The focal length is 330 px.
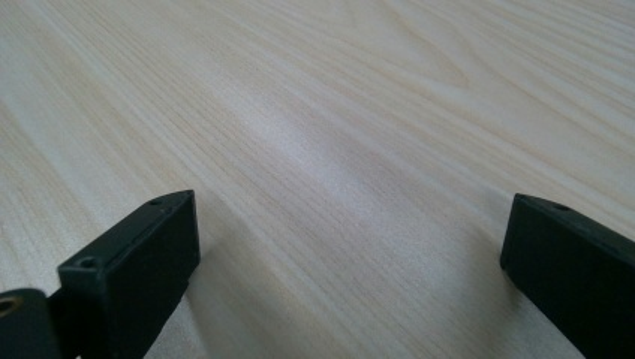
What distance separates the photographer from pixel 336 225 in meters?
0.105

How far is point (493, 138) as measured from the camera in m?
0.120

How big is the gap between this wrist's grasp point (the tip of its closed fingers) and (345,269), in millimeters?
25

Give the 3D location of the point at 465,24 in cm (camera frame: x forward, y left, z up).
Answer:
(14.7, -6.7, 7.0)

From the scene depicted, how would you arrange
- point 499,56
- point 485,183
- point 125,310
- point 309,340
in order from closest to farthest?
point 125,310 < point 309,340 < point 485,183 < point 499,56

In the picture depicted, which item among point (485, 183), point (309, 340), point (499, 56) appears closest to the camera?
point (309, 340)

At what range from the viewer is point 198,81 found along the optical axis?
0.433 feet

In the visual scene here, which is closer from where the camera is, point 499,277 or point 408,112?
point 499,277

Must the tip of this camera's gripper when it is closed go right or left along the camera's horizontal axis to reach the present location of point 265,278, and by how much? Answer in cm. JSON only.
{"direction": "left", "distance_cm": 2.4}

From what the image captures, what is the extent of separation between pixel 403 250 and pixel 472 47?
98 mm

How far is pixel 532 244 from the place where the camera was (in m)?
0.076

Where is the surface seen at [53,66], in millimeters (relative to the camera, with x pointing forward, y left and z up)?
(136, 111, 47)

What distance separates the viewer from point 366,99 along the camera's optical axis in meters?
0.128

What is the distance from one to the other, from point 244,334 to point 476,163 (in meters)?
0.094

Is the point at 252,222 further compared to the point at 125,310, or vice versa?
the point at 252,222

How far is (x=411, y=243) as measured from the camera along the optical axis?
0.102 meters

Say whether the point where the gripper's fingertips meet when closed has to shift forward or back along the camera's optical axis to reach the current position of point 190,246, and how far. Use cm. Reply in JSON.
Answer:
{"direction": "back", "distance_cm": 3.3}

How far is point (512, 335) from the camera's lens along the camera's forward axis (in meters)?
0.091

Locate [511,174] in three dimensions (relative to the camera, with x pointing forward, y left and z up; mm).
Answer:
(114, -68, 2)

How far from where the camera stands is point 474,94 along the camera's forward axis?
12.9cm

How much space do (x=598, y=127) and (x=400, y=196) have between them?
0.084 meters

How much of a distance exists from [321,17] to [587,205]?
12.8 cm

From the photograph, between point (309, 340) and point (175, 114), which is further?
point (175, 114)

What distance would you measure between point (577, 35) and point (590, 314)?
0.137 metres

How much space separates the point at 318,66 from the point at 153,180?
77 millimetres

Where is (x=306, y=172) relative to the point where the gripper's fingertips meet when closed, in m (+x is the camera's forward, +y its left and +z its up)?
(0.001, 0.013, 0.009)

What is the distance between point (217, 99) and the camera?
5.03 inches
